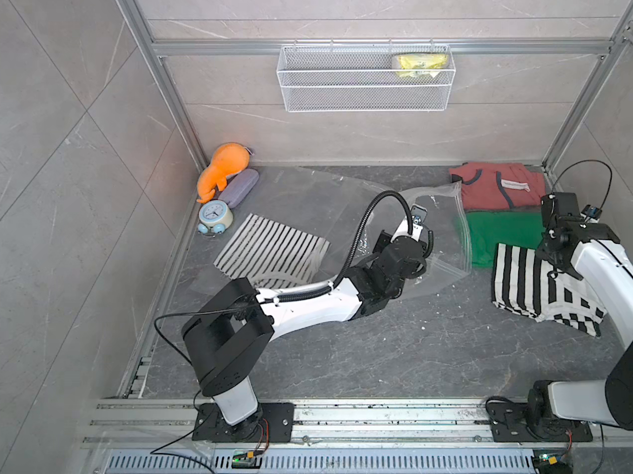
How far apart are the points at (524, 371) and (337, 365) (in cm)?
42.3
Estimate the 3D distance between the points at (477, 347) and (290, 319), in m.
0.554
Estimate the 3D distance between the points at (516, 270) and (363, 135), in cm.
60.7
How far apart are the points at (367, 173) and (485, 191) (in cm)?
38.1
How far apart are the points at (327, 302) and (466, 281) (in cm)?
53.2
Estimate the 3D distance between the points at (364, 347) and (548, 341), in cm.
43.7
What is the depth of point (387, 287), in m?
0.633
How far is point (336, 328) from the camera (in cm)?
87.8
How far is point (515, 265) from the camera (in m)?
0.972
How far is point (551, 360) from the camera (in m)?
0.831
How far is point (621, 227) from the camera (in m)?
0.976
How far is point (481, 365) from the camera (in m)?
0.826
